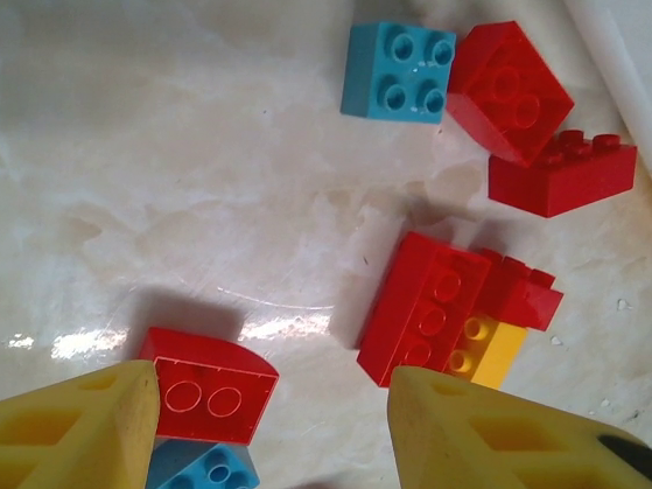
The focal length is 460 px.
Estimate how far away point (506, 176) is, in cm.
19.6
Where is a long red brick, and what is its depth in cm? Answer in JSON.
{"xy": [425, 306], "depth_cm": 18.8}
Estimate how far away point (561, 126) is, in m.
0.213
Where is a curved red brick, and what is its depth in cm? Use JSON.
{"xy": [207, 383], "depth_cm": 16.4}
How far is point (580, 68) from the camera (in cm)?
20.6
